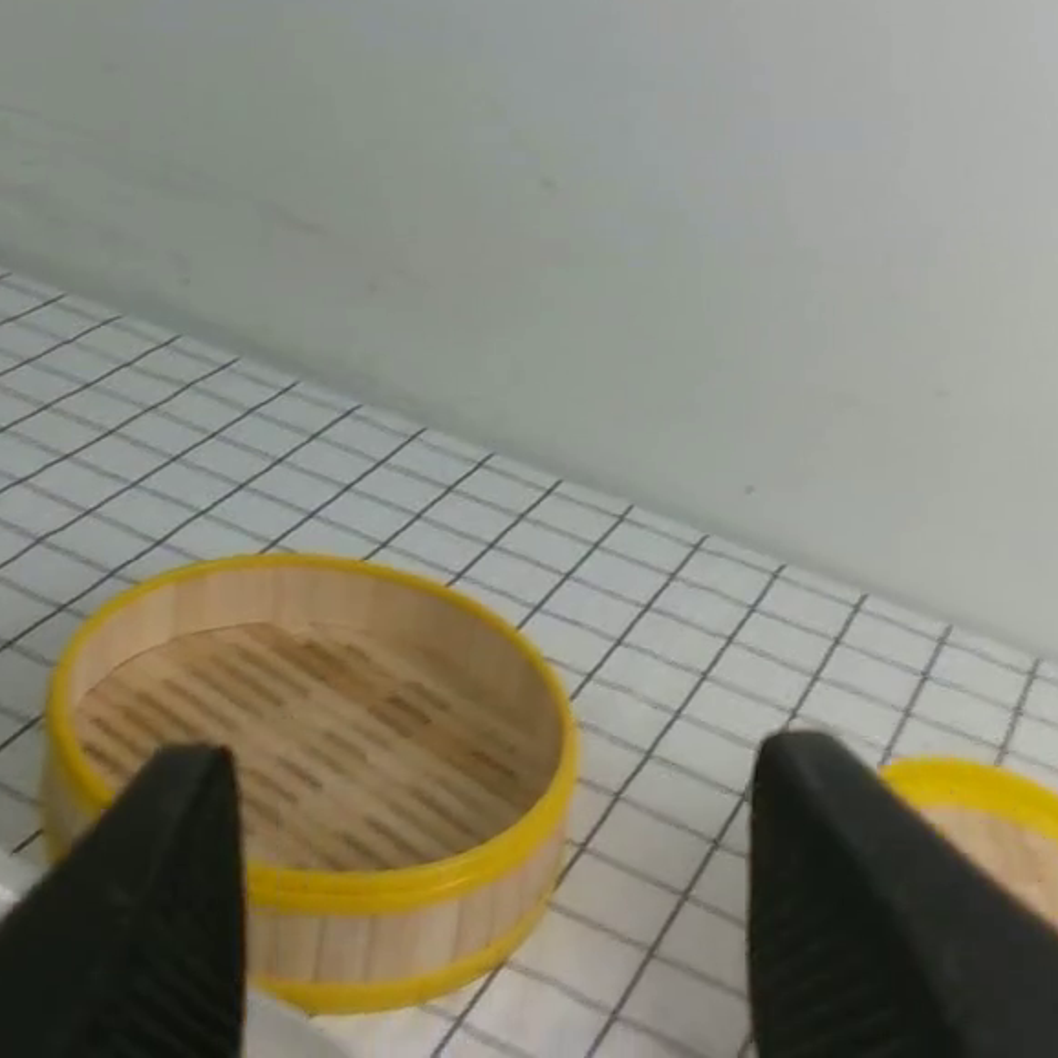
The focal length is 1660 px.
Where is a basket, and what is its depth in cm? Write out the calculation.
Pixel: (381, 703)
Endpoints: (89, 619), (544, 906)
Span in pixels = √((544 − 89)² + (906 − 619)²) = 538 px
Actual span ≈ 23.2 cm
Distance = focal length × actual span / span in pixels = 1660 × 23.2 / 538 = 71.6 cm
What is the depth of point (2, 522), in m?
0.919
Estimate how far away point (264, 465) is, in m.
1.009
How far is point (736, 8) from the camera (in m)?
0.862
